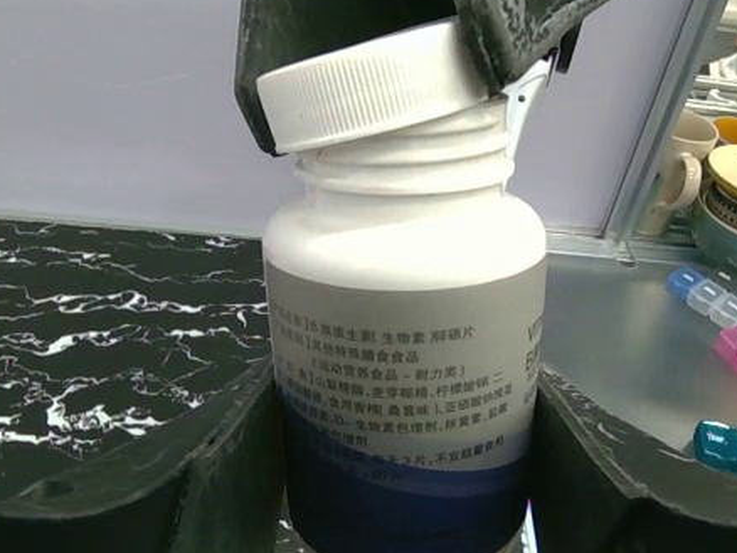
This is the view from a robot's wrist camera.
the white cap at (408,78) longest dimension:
0.031 meters
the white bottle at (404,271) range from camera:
0.097 meters
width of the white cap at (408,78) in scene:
0.012 meters
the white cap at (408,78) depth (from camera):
0.090 meters
